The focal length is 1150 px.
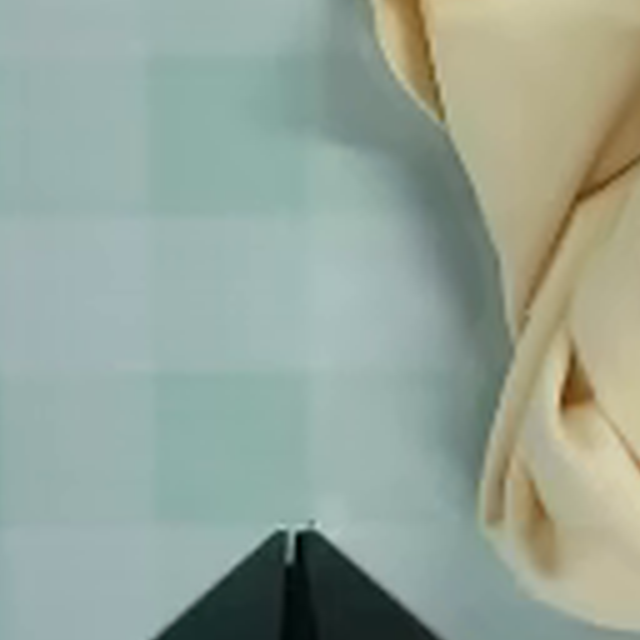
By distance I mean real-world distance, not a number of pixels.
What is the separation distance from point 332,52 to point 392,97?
20mm

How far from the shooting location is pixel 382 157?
313 mm

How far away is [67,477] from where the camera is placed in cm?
31.7

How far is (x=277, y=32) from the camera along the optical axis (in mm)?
309

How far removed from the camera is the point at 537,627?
32.3 cm

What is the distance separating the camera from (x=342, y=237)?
0.315 metres

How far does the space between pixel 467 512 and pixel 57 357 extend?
122mm

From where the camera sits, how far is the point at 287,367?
0.317 metres

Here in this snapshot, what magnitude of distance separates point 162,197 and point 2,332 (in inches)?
2.28

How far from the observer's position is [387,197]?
1.030 ft

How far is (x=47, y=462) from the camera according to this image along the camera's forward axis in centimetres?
31.7

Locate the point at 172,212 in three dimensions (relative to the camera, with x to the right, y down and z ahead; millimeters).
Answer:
(-40, -29, 313)

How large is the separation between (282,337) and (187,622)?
16.9cm

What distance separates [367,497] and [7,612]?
107 mm

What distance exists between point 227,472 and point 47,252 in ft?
0.258

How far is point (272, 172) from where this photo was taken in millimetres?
313

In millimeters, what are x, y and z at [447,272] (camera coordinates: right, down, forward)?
(35, -13, 315)

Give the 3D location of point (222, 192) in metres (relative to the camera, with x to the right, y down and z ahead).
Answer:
(-0.027, -0.035, 0.313)
